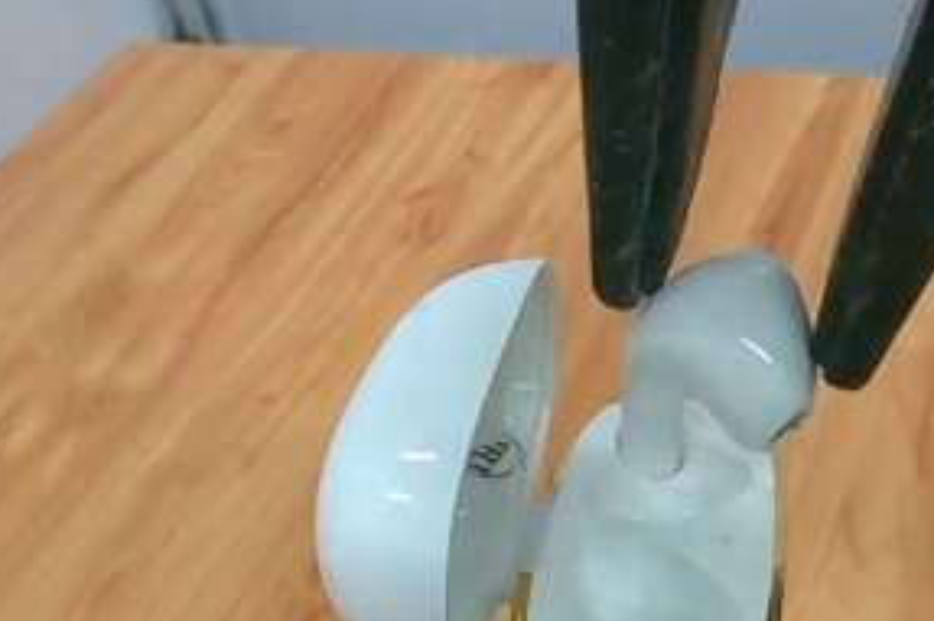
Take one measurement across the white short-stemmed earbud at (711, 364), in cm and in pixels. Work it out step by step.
Actual size: about 1.6 cm
Endpoints: (688, 267), (729, 434)
Size in the image = sqrt((729 - 688)^2 + (434 - 267)^2) = 172 px
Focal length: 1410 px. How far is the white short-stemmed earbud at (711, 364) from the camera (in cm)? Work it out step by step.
Distance from the camera = focal length * actual size / size in the image = 1410 * 1.6 / 172 = 13.1 cm
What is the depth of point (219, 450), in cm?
58.7
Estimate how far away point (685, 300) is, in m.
0.129
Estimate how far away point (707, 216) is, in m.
0.672
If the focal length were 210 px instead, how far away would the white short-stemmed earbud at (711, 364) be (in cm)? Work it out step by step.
Distance from the camera = focal length * actual size / size in the image = 210 * 1.6 / 172 = 2.0 cm
